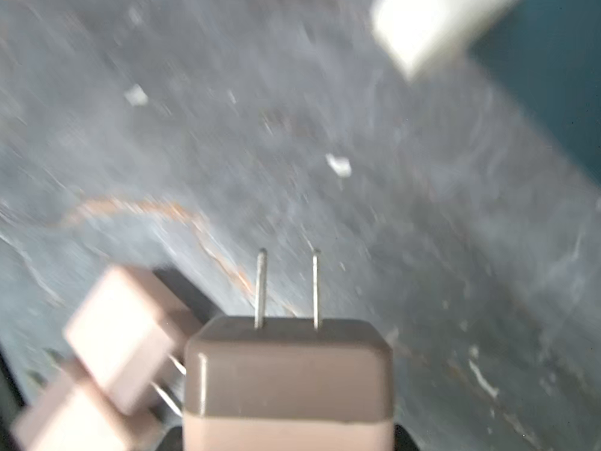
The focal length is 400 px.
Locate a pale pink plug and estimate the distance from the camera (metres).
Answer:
(287, 388), 0.074 metres

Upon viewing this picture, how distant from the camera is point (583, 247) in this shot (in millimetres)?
158

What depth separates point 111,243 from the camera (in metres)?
0.203

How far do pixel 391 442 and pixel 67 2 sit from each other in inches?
10.95

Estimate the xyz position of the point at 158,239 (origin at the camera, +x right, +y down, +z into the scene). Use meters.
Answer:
(-0.071, 0.006, 0.198)

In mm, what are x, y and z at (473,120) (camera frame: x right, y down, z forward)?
(73, -42, 173)

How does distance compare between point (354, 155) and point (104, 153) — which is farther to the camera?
point (104, 153)

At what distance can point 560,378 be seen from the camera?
0.153 meters

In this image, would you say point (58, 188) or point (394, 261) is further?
point (58, 188)

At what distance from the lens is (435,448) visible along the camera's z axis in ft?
0.519

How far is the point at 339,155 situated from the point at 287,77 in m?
0.046

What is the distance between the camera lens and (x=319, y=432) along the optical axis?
0.241 ft

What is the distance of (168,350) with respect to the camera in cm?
16.1

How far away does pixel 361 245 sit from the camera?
6.92 inches

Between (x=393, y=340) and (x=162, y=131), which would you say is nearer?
(x=393, y=340)

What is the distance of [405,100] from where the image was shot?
7.13 inches

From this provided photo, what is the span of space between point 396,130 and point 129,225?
13.8 cm

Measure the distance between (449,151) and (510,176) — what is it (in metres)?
0.025
